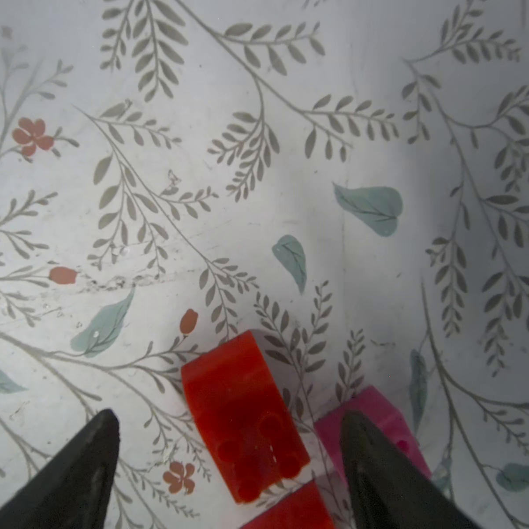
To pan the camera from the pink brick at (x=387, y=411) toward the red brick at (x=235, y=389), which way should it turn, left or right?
left
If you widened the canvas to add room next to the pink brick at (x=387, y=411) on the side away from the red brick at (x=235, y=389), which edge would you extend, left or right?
right
